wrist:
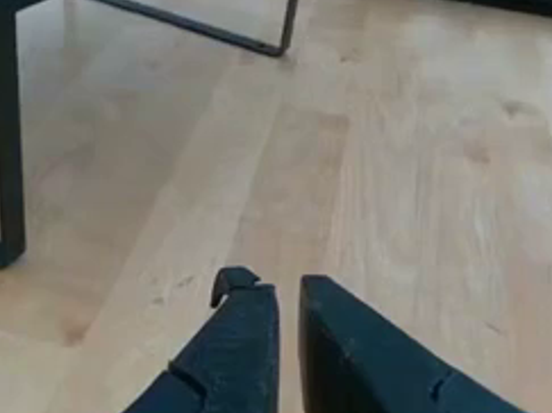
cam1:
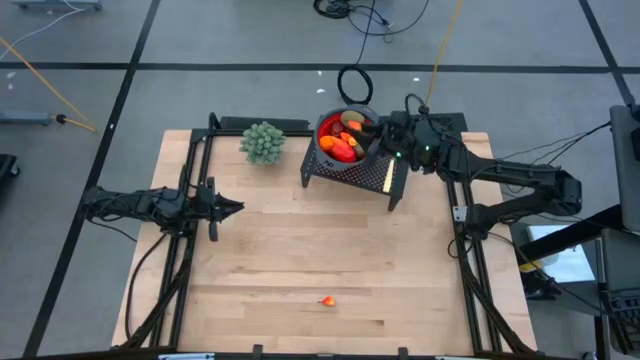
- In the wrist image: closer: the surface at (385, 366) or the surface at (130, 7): surface at (385, 366)
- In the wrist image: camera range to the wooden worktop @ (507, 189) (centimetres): 46
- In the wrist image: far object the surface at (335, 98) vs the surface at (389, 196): surface at (335, 98)
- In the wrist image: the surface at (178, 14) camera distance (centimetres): 62
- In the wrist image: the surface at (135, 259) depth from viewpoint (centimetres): 36
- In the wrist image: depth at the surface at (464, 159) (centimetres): 49
